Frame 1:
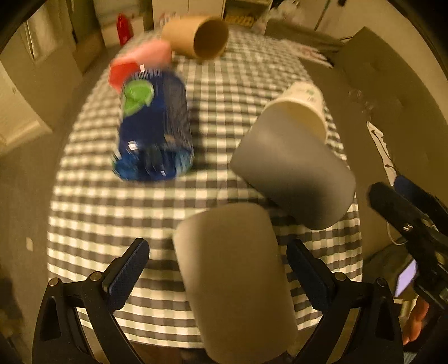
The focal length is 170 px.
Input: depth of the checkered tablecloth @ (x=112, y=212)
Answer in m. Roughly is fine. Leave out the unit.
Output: 0.15
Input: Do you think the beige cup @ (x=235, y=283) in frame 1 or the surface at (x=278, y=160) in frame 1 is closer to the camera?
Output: beige cup @ (x=235, y=283) in frame 1
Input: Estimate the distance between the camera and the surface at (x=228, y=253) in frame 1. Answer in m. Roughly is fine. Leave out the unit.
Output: 0.09
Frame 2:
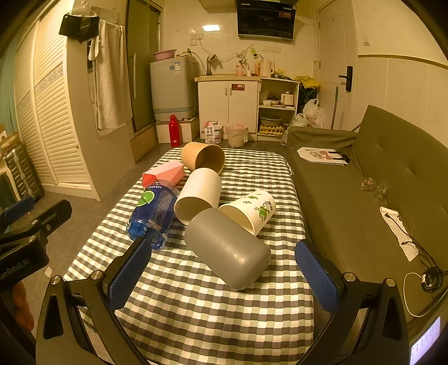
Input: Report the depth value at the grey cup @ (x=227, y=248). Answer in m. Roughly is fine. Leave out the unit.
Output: 0.19
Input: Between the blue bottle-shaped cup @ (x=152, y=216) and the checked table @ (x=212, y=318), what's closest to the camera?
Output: checked table
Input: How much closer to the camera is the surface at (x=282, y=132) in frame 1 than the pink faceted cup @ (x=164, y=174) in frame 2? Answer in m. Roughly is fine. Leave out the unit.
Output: 0.23
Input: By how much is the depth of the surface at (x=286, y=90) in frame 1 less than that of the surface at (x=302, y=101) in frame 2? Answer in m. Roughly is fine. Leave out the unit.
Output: 1.65
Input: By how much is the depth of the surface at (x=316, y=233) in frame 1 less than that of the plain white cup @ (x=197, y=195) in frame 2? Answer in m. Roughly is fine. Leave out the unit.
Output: 0.10
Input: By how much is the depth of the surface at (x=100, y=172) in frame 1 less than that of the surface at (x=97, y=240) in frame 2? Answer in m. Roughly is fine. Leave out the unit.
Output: 0.10
